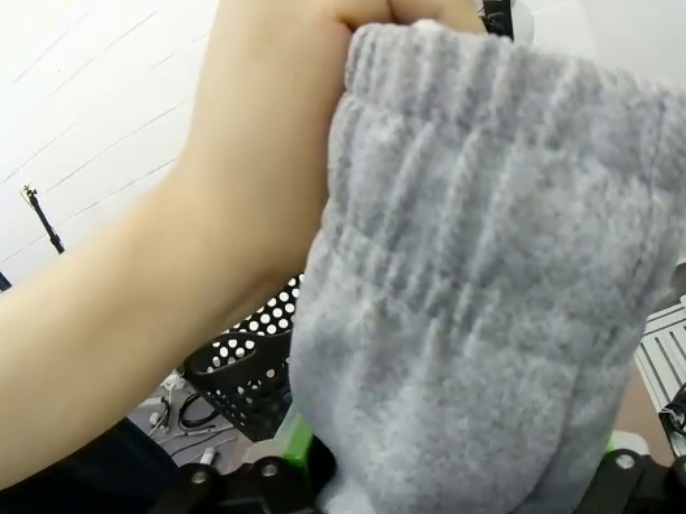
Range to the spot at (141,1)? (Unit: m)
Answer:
around 1.51 m
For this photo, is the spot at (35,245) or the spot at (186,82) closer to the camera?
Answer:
the spot at (186,82)
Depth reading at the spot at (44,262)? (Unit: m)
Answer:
around 2.18 m
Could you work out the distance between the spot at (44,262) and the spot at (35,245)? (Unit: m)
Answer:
around 0.11 m
